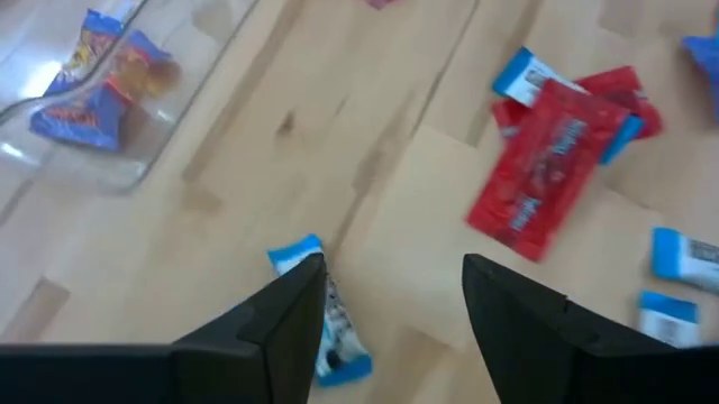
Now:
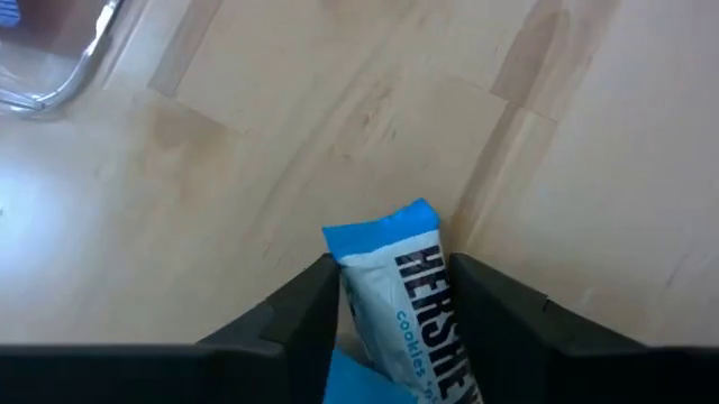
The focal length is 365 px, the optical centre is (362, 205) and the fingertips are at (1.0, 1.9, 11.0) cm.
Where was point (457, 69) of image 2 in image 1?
[336, 175]
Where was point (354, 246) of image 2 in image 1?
[285, 255]
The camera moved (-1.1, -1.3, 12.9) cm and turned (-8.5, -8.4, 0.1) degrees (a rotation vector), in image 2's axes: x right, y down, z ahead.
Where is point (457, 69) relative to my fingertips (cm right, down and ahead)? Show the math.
In image 1: (336, 175)
Lens distortion: small
With the camera's turn undone = (336, 175) rotated by (8.5, 8.4, -0.1) degrees = (390, 119)
Disparity in x = 390 - 457 = -67 px
Pixels from centre = 390 - 362 = 28 px
Depth = (focal length · move right - pixels from centre · move ahead) / disparity = (365 · (-1.1) - 28 · 12.9) / (-67) = (-401.5 - 361.2) / (-67) = -762.7 / (-67) = 11.4 cm
Right of the camera = (x - centre x) · depth / focal length = (457 - 362) · 11.4 / 365 = 3.0 cm
Down from the camera = (y - centre y) · depth / focal length = (69 - 205) · 11.4 / 365 = -4.2 cm
From the fingertips = (right, down, depth) - fingertips = (3.0, -4.2, 11.4) - (1.0, 1.9, 11.0) = (2.0, -6.1, 0.4) cm
Between the fingers? no
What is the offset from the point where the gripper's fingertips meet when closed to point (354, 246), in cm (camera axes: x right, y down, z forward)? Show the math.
In image 1: (285, 255)
Lens distortion: small
With the camera's turn undone = (285, 255) rotated by (8.5, 8.4, -0.1) degrees = (340, 200)
Disparity in y = 200 - 246 = -46 px
Pixels from centre = 200 - 205 = -5 px
Depth = (focal length · move down - pixels from centre · move ahead) / disparity = (365 · (-1.3) - (-5) · 12.9) / (-46) = (-474.5 - (-64.5)) / (-46) = -410 / (-46) = 8.9 cm
Right of the camera = (x - centre x) · depth / focal length = (354 - 362) · 8.9 / 365 = -0.2 cm
Down from the camera = (y - centre y) · depth / focal length = (246 - 205) · 8.9 / 365 = 1.0 cm
From the fingertips = (right, down, depth) - fingertips = (-0.2, 1.0, 8.9) - (1.0, 1.9, 11.0) = (-1.2, -0.9, -2.1) cm
Between the fingers? maybe
